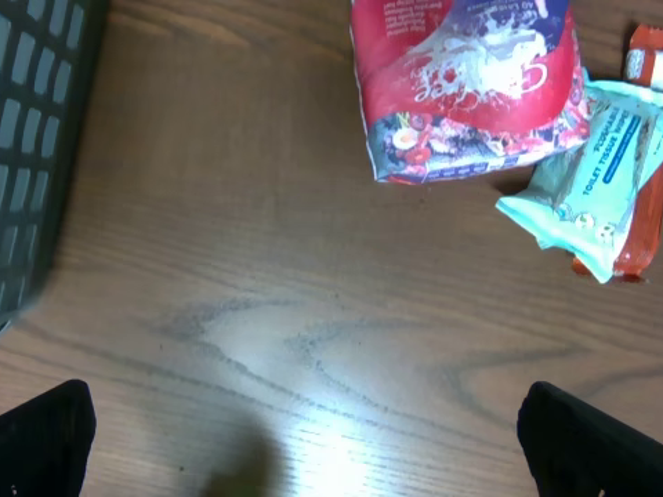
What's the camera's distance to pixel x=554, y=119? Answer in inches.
10.9 inches
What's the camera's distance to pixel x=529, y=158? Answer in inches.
11.1 inches
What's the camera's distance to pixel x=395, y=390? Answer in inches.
13.5 inches
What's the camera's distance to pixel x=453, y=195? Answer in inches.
13.2 inches
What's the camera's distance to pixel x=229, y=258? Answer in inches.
13.3 inches
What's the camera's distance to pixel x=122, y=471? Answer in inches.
13.7 inches
